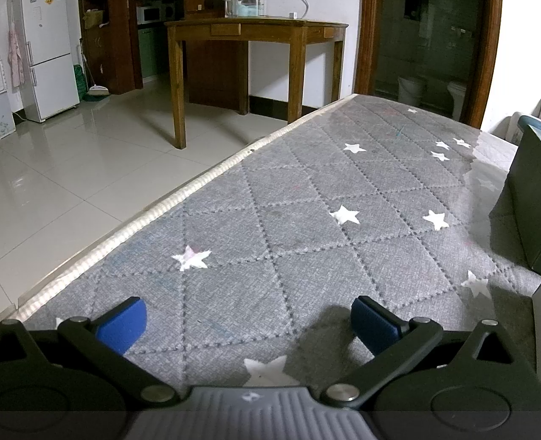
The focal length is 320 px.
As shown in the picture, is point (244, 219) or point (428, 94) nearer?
point (244, 219)

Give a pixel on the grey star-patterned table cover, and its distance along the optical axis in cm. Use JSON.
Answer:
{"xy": [287, 223], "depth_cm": 21.7}

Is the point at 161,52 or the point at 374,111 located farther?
the point at 161,52

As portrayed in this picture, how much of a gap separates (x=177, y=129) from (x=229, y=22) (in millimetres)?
708

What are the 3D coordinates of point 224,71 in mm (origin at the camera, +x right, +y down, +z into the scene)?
(-343, -1146, 2257)

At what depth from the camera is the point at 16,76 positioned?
85.04 inches

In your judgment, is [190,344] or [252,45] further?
[252,45]

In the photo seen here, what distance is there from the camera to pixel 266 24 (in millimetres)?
1207

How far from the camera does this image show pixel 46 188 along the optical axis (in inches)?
57.25

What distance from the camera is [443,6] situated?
7.907 feet

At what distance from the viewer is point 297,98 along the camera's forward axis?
52.85 inches

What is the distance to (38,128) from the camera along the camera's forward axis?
2313mm

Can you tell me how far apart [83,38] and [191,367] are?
379.9 centimetres

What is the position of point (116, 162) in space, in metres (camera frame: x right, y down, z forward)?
(-0.886, -0.340, 1.684)

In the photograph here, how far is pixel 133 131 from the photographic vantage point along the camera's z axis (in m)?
2.071

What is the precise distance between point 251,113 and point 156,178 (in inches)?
42.93

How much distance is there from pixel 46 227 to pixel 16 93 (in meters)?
2.342

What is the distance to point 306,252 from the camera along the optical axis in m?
0.194
